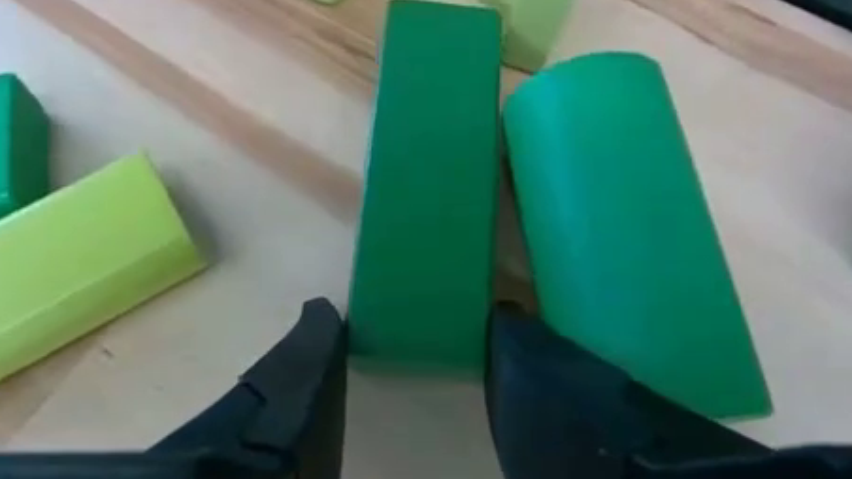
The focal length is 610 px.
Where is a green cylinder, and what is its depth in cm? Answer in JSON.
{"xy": [632, 272], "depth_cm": 8.9}
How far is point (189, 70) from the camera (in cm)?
13.5
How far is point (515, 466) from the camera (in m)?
0.087
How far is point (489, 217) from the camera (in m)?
0.108
